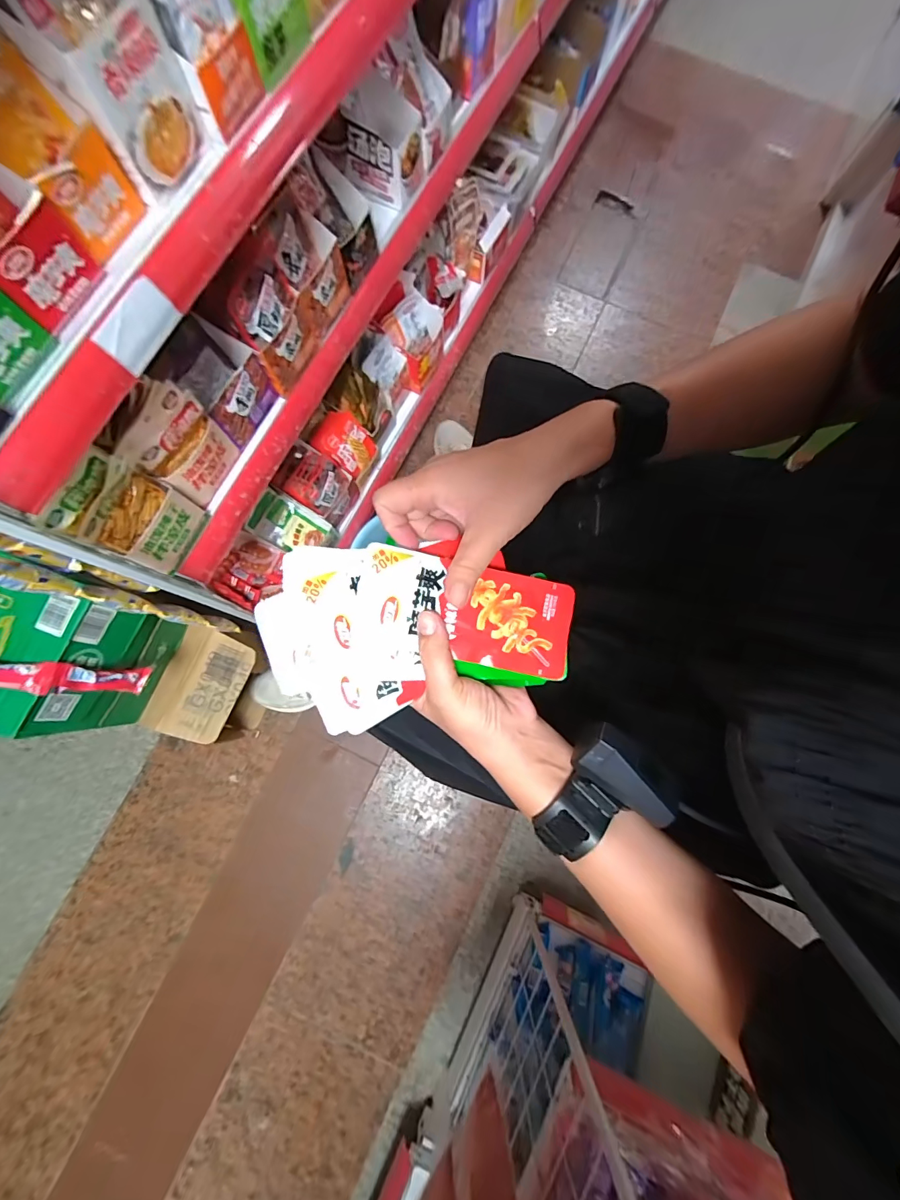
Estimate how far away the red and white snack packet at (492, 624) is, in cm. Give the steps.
Edge pixels: (440, 605), (574, 605)
Actual span ≈ 9.4 cm
Apparent span = 574 - 440 = 134 px
Focal length ≈ 430 px
Depth = focal length × actual span / apparent span = 430 × 9.4 / 134 = 30.2 cm
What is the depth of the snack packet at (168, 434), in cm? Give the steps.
Edge pixels: (121, 407), (229, 472)
Actual span ≈ 15.0 cm
Apparent span = √((229 - 121)² + (472 - 407)²) = 126 px
Depth = focal length × actual span / apparent span = 430 × 15.0 / 126 = 51.2 cm
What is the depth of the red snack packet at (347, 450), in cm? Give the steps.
Edge pixels: (320, 421), (372, 464)
Actual span ≈ 13.1 cm
Apparent span = √((372 - 320)² + (464 - 421)²) = 67 px
Depth = focal length × actual span / apparent span = 430 × 13.1 / 67 = 84.1 cm
